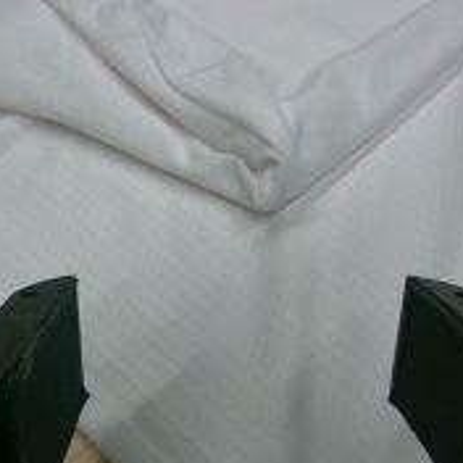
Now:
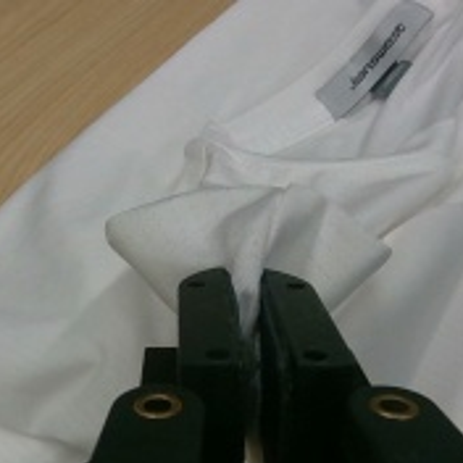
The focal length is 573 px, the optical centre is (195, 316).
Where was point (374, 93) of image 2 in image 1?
out of view
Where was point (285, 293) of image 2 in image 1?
on the gripper
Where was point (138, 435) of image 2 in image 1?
on the gripper
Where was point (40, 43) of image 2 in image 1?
out of view
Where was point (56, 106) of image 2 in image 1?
out of view
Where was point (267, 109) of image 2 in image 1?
out of view
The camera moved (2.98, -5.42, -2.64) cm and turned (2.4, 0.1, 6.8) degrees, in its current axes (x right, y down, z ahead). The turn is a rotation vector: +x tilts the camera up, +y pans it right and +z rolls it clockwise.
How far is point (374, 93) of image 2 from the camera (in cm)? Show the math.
In image 1: out of view, so can't triangulate
Depth by eye ≈ 23.7 cm
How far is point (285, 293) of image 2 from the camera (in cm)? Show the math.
In image 1: it moves with the camera, so can't triangulate
Depth by eye ≈ 11.0 cm
